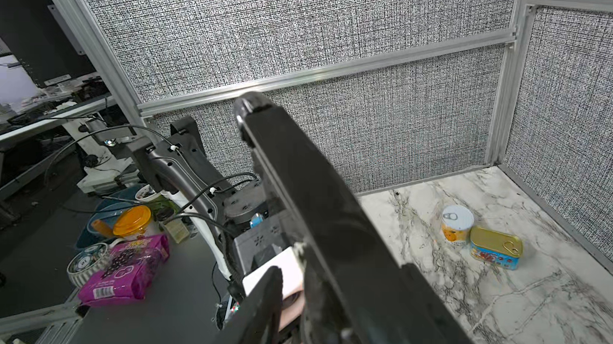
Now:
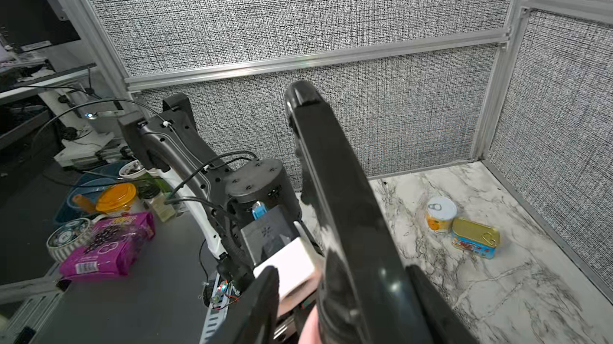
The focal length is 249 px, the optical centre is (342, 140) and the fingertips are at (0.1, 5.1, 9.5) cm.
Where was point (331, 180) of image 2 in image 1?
[300, 190]
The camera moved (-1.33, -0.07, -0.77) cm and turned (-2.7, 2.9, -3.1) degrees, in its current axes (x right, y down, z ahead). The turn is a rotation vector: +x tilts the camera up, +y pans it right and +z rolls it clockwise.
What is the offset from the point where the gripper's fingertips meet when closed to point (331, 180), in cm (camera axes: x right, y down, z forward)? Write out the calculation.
Match in image 1: (300, 190)
Lens distortion: small
Without the rotation = (300, 190) rotated by (2.7, -2.9, 3.1) degrees = (285, 176)
Disparity in x = 285 − 331 = -46 px
Pixels from centre = 285 − 342 = -57 px
Depth = (focal length × move right − pixels from centre × move ahead) ÷ disparity = (249 × (-1.33) − (-57) × (-0.77)) ÷ (-46) = (-331.17 − 43.89) ÷ (-46) = -375.06 ÷ (-46) = 8.2 cm
Right of the camera = (x − centre x) × depth ÷ focal length = (331 − 342) × 8.2 ÷ 249 = -0.4 cm
Down from the camera = (y − centre y) × depth ÷ focal length = (180 − 140) × 8.2 ÷ 249 = 1.3 cm
Offset = (right, down, depth) − fingertips = (-0.4, 1.3, 8.2) − (0.1, 5.1, 9.5) = (-0.5, -3.8, -1.3) cm
If I closed now, would that point be between the fingertips? no
